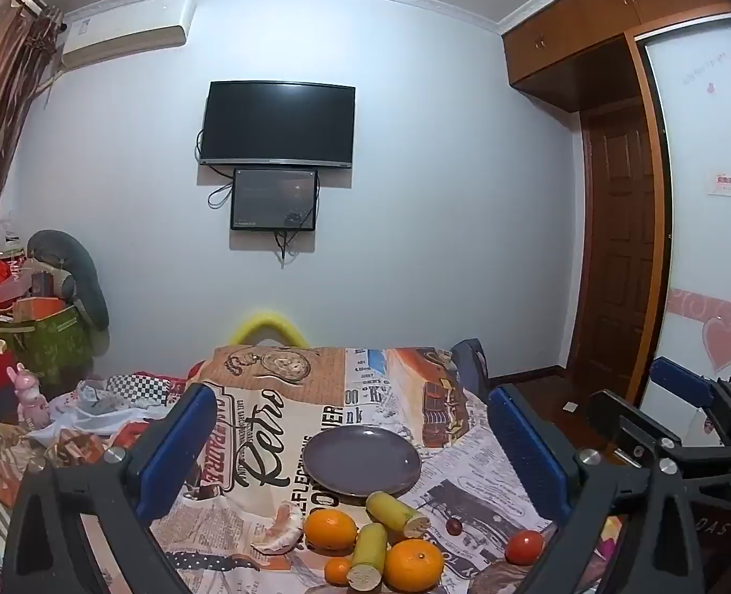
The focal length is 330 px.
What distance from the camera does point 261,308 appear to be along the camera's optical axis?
1.534 m

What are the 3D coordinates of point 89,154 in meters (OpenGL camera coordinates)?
(-1.428, 0.743, -1.117)

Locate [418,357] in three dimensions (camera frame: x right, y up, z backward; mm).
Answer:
(150, -170, -902)

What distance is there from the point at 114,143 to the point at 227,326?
1.153 metres

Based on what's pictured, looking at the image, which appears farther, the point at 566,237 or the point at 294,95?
the point at 566,237

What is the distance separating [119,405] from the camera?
634 millimetres

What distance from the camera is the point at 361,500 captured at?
1.354 ft

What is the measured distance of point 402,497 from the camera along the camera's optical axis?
0.416 metres

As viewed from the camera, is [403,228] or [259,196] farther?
[403,228]

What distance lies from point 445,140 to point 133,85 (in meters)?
1.756

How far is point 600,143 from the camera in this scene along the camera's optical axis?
1.657 m

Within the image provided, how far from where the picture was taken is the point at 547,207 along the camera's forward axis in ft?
6.269

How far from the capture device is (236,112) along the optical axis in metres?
1.259

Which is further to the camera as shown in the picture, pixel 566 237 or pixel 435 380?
pixel 566 237

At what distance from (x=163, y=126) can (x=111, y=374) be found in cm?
134.0

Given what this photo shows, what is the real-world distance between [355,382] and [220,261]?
3.303 feet

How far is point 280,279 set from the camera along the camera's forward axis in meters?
1.535

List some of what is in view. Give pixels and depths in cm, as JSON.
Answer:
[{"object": "grey-purple plate", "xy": [361, 461], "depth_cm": 50.2}, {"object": "table cloth", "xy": [245, 444], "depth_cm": 49.7}, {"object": "wooden door", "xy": [617, 247], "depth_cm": 166.6}, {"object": "red tomato", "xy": [523, 547], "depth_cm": 27.6}, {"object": "dark grape", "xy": [454, 525], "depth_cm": 34.9}]
